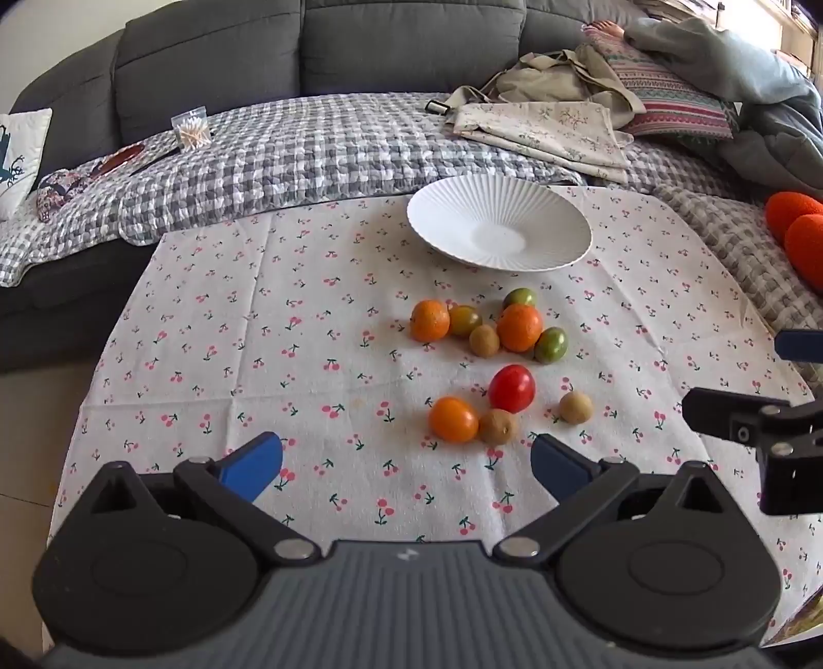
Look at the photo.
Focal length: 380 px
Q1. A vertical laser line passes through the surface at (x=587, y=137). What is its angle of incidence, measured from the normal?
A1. about 16°

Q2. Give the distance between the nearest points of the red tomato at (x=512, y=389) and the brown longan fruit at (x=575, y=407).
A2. about 0.023 metres

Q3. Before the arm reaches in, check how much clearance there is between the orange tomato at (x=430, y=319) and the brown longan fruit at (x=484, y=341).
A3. about 0.020 metres

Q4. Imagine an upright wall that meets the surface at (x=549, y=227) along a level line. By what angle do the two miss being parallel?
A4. about 64°

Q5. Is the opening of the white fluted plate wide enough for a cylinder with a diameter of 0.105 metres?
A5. yes

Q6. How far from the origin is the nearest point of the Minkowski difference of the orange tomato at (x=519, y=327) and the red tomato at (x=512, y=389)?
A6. about 0.036 metres

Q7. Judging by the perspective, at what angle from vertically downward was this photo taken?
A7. about 42°

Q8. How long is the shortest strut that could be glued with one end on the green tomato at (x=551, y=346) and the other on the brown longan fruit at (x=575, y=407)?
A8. about 0.040 metres

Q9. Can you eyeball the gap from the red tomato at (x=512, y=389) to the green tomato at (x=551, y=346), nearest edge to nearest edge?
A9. about 0.038 metres

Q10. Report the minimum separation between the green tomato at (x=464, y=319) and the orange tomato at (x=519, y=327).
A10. about 0.016 metres

